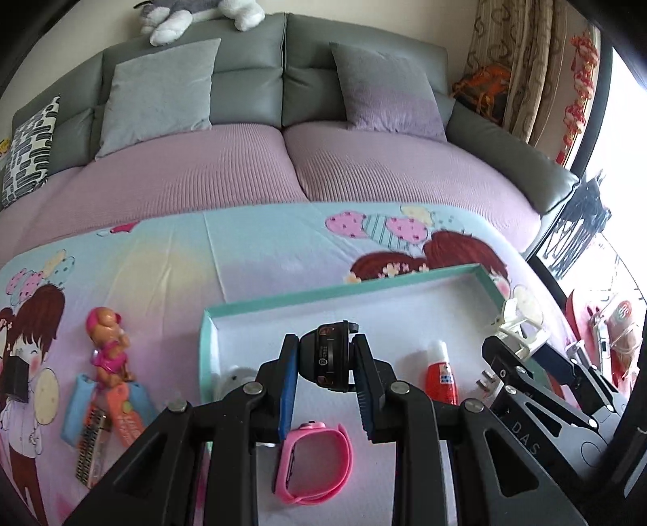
I want to know how far the spot at <334, 217> is from the camera.
Options: 32.8 cm | 17.0 cm | 63.2 cm | 8.8 cm
32.8 cm
Between the spot at <412, 370> and the spot at <173, 261>, which is nearer the lens?
Options: the spot at <412, 370> | the spot at <173, 261>
the spot at <412, 370>
distance from camera to the spot at <339, 375>?
Options: 10.7 cm | 5.2 cm | 21.9 cm | 2.6 cm
10.7 cm
Give me the difference in range between the spot at <218, 176> and the spot at <255, 219>, the first being farther.
Options: 6.0 cm | 3.9 cm | 9.1 cm
9.1 cm
Calculate the distance from the spot at <173, 261> to the spot at <218, 176>.
Options: 75.4 cm | 41.7 cm | 23.0 cm
23.0 cm
how far the spot at <255, 219> from the spot at <339, 375>
Options: 25.4 cm | 11.8 cm | 5.5 cm
25.4 cm
Could you estimate how far the spot at <464, 91> is from the camera?
Options: 182.9 cm | 125.7 cm | 86.4 cm | 59.4 cm
86.4 cm
